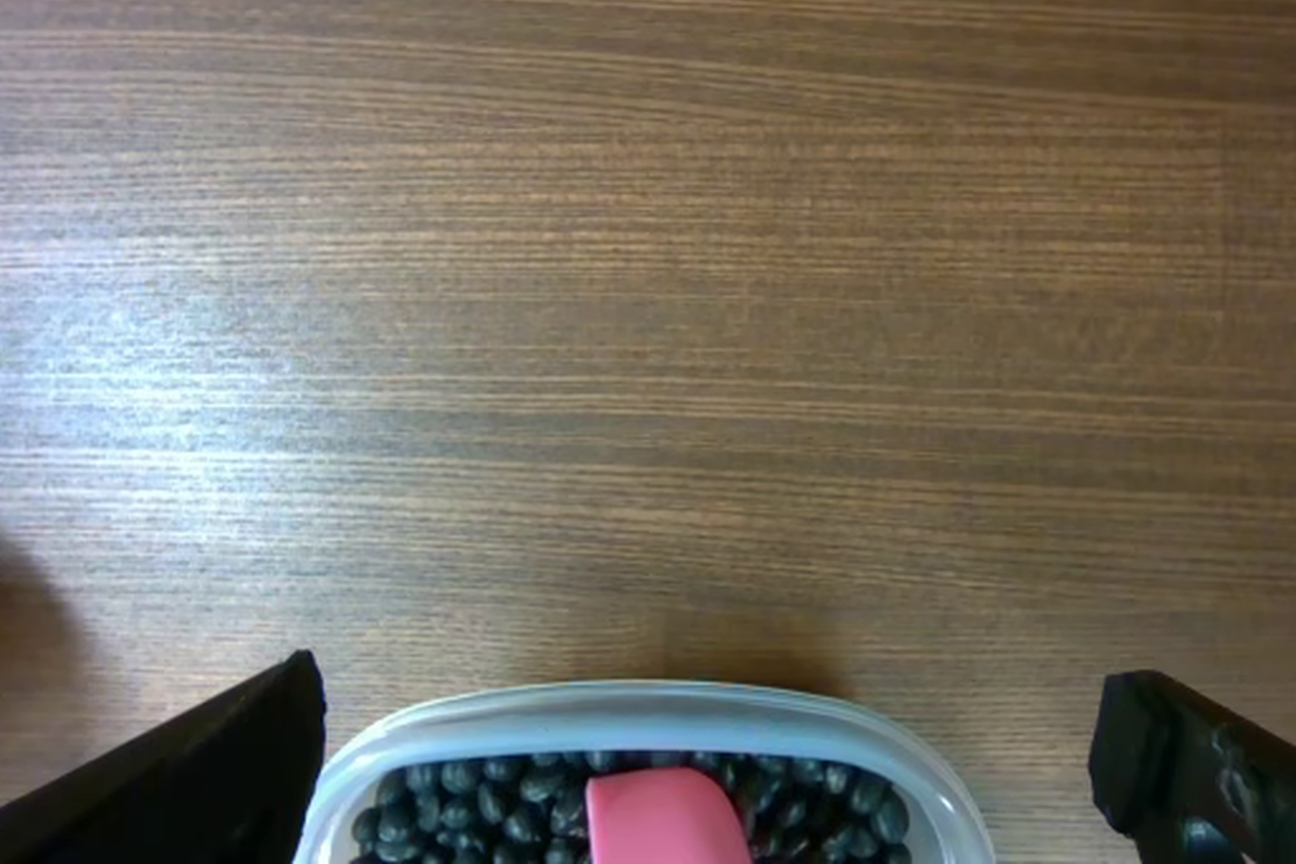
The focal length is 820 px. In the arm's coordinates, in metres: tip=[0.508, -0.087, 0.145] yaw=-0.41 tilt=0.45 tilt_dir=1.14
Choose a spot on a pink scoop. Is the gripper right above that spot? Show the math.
Pink scoop: at (663, 814)
Going straight down, the gripper lands at: (719, 536)
Offset right in the picture ≈ -0.013 m
Offset up in the picture ≈ -0.056 m
Picture right, in the arm's axes = (cos(yaw), sin(yaw)) = (cos(-0.41), sin(-0.41)) = (0.917, -0.399)
Picture up, in the arm's axes = (-sin(yaw), cos(yaw)) = (0.399, 0.917)
Move = offset right × picture right + offset up × picture up = -0.013 × (0.917, -0.399) + (-0.056) × (0.399, 0.917) = (-0.034, -0.046) m
Target = tip + move = (0.508, -0.087) + (-0.034, -0.046) = (0.474, -0.133) m
Length of the move = √((-0.034)² + (-0.046)²) = 0.057 m
Lined up (within 0.02 m)? 0.057 ≥ 0.02, so no
